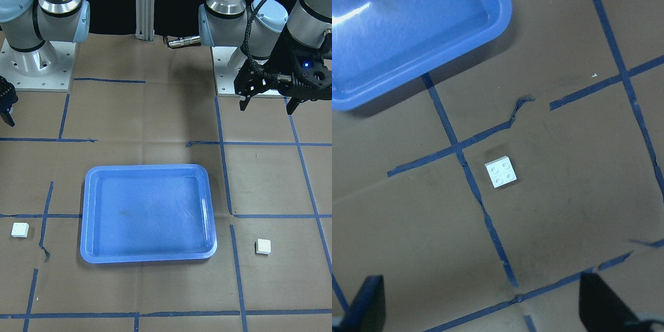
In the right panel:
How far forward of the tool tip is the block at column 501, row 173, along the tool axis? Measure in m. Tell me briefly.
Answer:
The approach depth from the fingertips to the block at column 501, row 173 is about 0.268m.
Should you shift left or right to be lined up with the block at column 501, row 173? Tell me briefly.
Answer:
To grasp the block at column 501, row 173, the jaws have to slide right.
